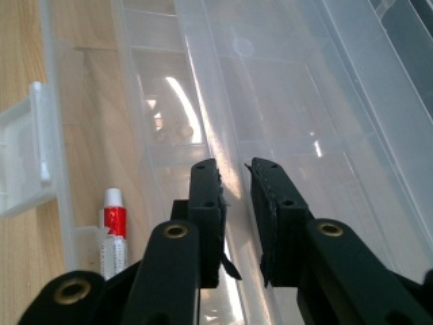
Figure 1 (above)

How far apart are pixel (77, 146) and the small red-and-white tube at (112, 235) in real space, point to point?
Around 93 millimeters
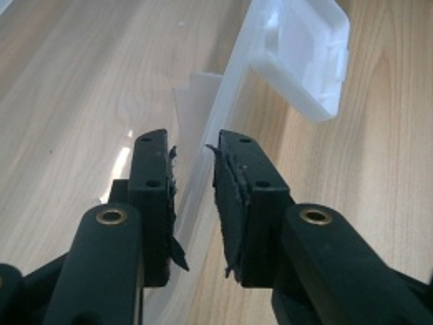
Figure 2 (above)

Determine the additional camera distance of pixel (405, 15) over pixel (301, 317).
Around 213 millimeters
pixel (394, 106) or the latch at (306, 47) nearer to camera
The latch at (306, 47)
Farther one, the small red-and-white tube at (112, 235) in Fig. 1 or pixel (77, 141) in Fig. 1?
Pixel (77, 141) in Fig. 1
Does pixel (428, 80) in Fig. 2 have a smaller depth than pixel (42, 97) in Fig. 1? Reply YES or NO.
NO
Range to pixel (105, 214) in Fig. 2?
Around 75 millimeters
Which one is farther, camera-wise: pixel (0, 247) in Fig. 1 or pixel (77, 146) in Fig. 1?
Pixel (77, 146) in Fig. 1
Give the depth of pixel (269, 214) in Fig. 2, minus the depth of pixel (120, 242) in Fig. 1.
-137 millimeters
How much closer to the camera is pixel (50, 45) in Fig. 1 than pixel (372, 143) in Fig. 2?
51 millimeters
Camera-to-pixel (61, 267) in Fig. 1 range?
Around 219 millimeters
